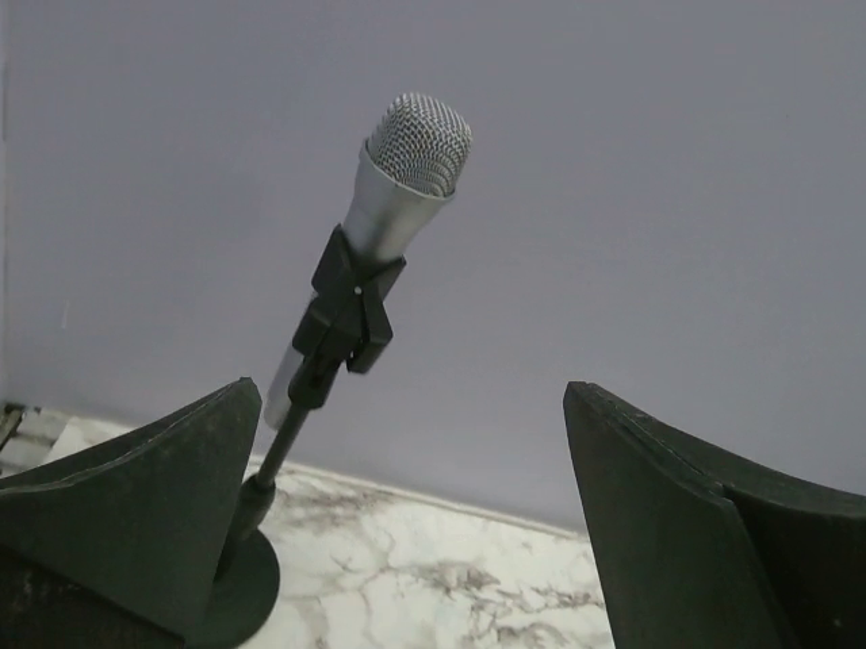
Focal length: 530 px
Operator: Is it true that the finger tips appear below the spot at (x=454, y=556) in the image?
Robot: No.
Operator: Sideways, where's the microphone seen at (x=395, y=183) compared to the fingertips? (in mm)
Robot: 12 mm to the left or so.
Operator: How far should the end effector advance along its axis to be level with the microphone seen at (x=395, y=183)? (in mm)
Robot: Roughly 119 mm.
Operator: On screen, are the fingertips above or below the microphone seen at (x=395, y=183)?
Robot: In the photo, the fingertips are below the microphone seen at (x=395, y=183).
